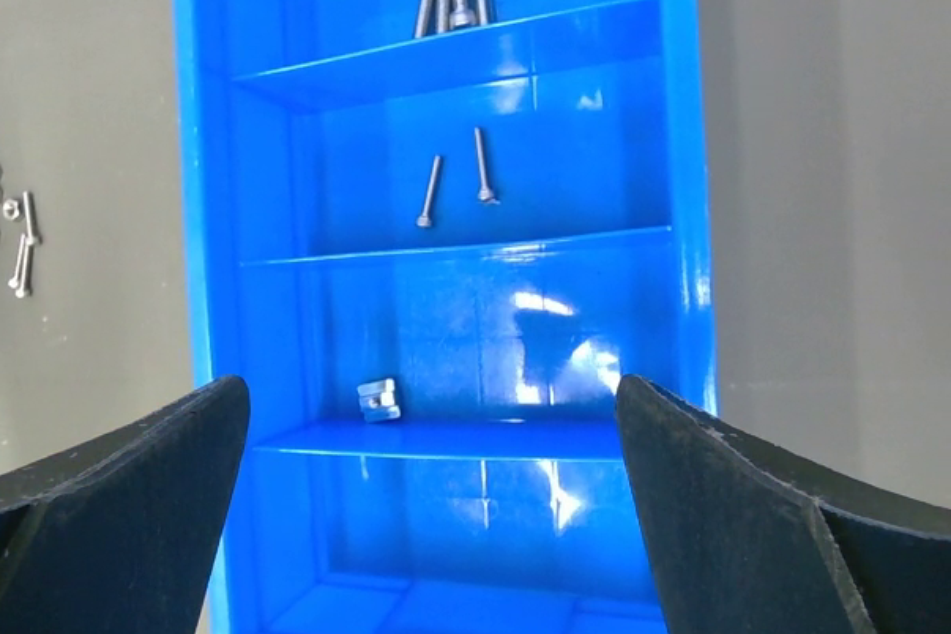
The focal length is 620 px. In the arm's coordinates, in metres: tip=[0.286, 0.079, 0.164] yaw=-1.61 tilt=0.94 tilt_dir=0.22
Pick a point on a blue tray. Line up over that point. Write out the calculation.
Blue tray: at (458, 538)
Spot straight below the gripper: (541, 354)
Gap right in the image ≈ -0.042 m
Gap up in the image ≈ -0.093 m
Image right, in the arm's axes = (cos(yaw), sin(yaw)) = (cos(-1.61), sin(-1.61)) = (-0.039, -0.999)
Image up, in the arm's axes = (-sin(yaw), cos(yaw)) = (0.999, -0.039)
Move = gap right × image right + gap up × image up = -0.042 × (-0.039, -0.999) + (-0.093) × (0.999, -0.039) = (-0.091, 0.046) m
New position = tip + move = (0.286, 0.079) + (-0.091, 0.046) = (0.195, 0.125) m
Length of the move = √((-0.091)² + 0.046²) = 0.102 m
Already lined up (within 0.02 m)? 0.102 ≥ 0.02, so no
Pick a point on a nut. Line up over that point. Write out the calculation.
Nut: at (13, 207)
Spot straight below the gripper: (541, 354)
Gap right in the image ≈ -0.347 m
Gap up in the image ≈ 0.087 m
Image right, in the arm's axes = (cos(yaw), sin(yaw)) = (cos(-1.61), sin(-1.61)) = (-0.039, -0.999)
Image up, in the arm's axes = (-sin(yaw), cos(yaw)) = (0.999, -0.039)
Move = gap right × image right + gap up × image up = -0.347 × (-0.039, -0.999) + 0.087 × (0.999, -0.039) = (0.100, 0.343) m
New position = tip + move = (0.286, 0.079) + (0.100, 0.343) = (0.386, 0.422) m
Length of the move = √(0.100² + 0.343²) = 0.357 m
Already lined up (within 0.02 m)? 0.357 ≥ 0.02, so no
